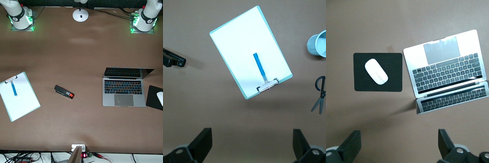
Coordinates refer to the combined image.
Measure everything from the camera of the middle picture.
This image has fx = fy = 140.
Operator: how far left right up down to get on the blue marker seen at <259, 67>
Options: 0.0in right, 2.9in down | 0.0in right, 2.9in up
Robot: 0.0in right, 2.9in up
Operator: After going 20in forward, am I still short of the blue marker seen at <259, 67>?
Options: No | Yes
Robot: No
